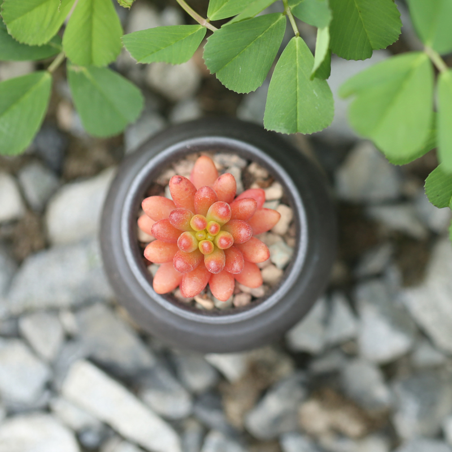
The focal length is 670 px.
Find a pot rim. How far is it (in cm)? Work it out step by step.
Position in the image: (132, 237)
Opposite edges: (157, 153), (269, 308)
Size in the image = √((269 - 157)² + (308 - 153)²) = 191 px
Physical size ≈ 5.7 cm
Depth = focal length × physical size / size in the image = 670 × 5.7 / 191 = 20.0 cm
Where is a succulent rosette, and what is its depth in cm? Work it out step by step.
Position in the image: (207, 233)
Opposite edges: (168, 292), (235, 180)
Size in the image = √((235 - 168)² + (292 - 180)²) = 131 px
Physical size ≈ 3.5 cm
Depth = focal length × physical size / size in the image = 670 × 3.5 / 131 = 17.9 cm
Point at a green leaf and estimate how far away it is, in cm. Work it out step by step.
Position in the image: (393, 104)
Opposite edges: (389, 158), (399, 55)
Size in the image = √((399 - 389)² + (158 - 55)²) = 103 px
Physical size ≈ 2.3 cm
Depth = focal length × physical size / size in the image = 670 × 2.3 / 103 = 15.0 cm
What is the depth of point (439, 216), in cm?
29.0
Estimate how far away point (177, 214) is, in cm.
17.5
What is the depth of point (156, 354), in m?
0.292
